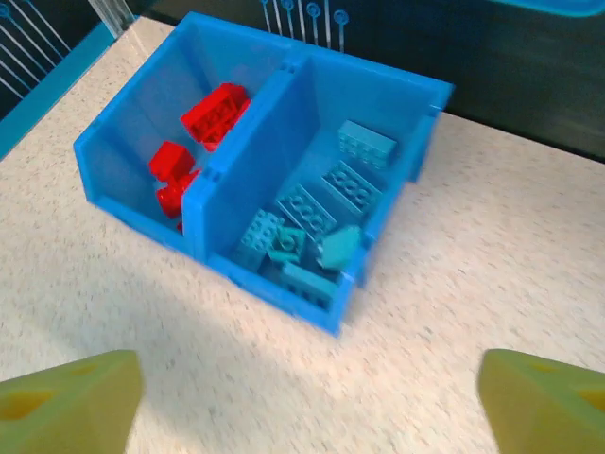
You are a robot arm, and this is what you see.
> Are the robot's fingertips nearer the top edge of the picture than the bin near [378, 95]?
No.
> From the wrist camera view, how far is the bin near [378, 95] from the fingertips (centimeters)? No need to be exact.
33 centimetres.
